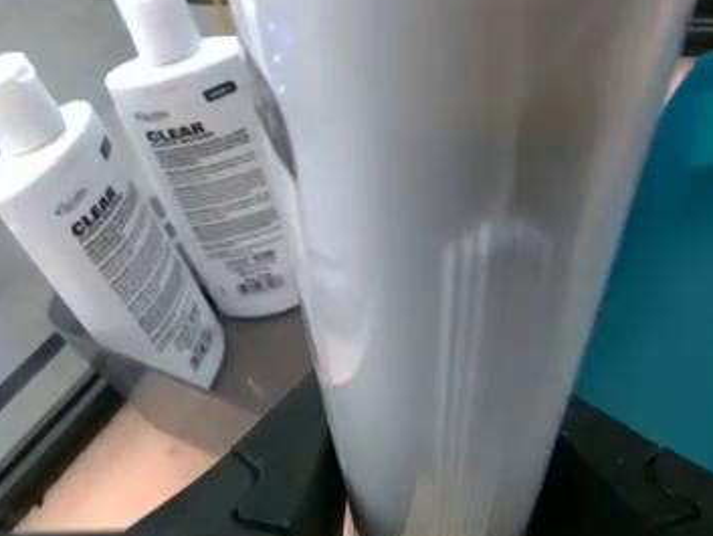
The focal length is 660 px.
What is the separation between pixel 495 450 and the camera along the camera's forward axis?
64 mm

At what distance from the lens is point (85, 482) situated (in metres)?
0.321

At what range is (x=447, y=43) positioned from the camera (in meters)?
0.041

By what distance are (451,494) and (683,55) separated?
50.0 cm

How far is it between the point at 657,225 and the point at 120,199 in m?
0.278

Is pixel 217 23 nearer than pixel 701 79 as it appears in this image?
No

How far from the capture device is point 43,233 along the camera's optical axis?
0.798ft

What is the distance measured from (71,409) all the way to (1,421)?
4.563ft

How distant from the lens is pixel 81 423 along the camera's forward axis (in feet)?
1.091

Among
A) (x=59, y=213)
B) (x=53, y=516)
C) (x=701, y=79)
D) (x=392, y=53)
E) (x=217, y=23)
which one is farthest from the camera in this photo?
(x=217, y=23)

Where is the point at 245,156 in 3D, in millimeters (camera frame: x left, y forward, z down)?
(52, 305, -52)

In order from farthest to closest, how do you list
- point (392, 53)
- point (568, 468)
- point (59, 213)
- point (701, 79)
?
point (701, 79)
point (59, 213)
point (568, 468)
point (392, 53)

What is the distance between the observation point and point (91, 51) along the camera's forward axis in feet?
9.592

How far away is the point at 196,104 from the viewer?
0.282 meters

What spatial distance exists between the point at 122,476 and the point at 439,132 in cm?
32.1

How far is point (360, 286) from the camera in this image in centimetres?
5.4

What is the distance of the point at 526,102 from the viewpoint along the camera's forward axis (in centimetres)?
4.3

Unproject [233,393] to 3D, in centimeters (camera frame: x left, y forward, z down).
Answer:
(6.4, 33.9, 6.5)

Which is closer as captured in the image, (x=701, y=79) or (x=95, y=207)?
(x=95, y=207)

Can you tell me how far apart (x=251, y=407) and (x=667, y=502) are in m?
0.285

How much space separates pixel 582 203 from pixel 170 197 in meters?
0.290

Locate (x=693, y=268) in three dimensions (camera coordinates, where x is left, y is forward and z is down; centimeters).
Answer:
(-17.4, 33.6, 0.0)

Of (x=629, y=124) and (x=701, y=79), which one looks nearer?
(x=629, y=124)
